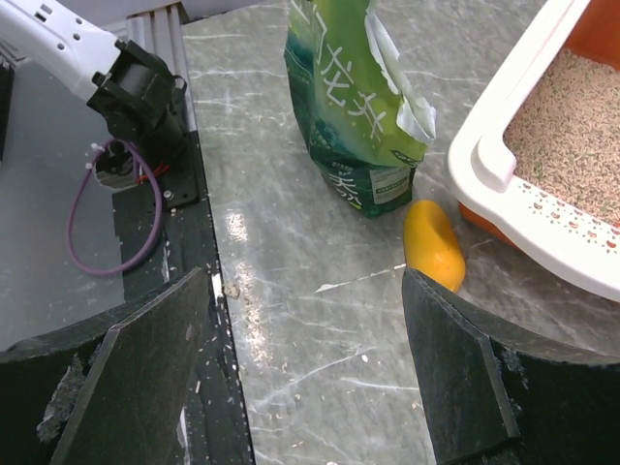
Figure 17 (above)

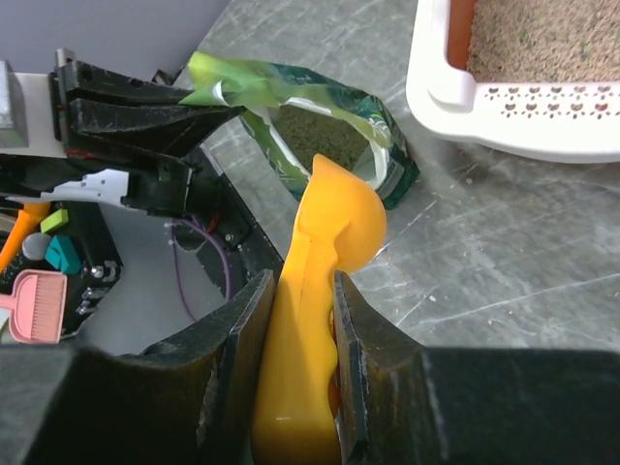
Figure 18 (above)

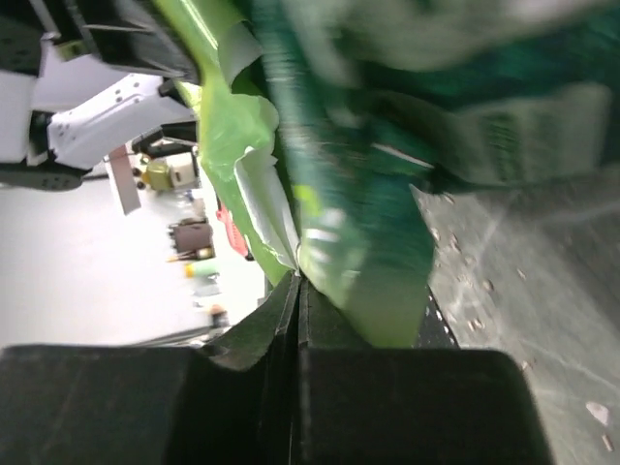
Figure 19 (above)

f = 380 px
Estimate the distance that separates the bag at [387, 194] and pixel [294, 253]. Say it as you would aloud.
five centimetres
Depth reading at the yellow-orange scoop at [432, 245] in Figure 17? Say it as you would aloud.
forty-one centimetres
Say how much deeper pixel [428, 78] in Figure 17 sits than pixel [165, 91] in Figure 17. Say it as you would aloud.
eleven centimetres
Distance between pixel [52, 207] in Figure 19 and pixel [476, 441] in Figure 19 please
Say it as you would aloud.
three hundred fifty-three centimetres
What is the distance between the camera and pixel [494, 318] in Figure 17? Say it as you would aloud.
ten centimetres
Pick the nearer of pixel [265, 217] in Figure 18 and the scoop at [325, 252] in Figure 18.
the scoop at [325, 252] in Figure 18
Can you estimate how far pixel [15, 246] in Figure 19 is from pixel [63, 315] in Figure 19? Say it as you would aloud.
sixty-two centimetres
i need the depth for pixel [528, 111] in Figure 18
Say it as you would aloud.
thirty-one centimetres
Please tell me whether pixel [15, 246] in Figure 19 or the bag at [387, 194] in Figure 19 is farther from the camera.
pixel [15, 246] in Figure 19
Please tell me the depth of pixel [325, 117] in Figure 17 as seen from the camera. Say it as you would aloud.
thirty-five centimetres
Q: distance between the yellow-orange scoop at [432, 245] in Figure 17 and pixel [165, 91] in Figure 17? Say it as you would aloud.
thirty-four centimetres
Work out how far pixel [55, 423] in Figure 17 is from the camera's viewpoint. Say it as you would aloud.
seven centimetres
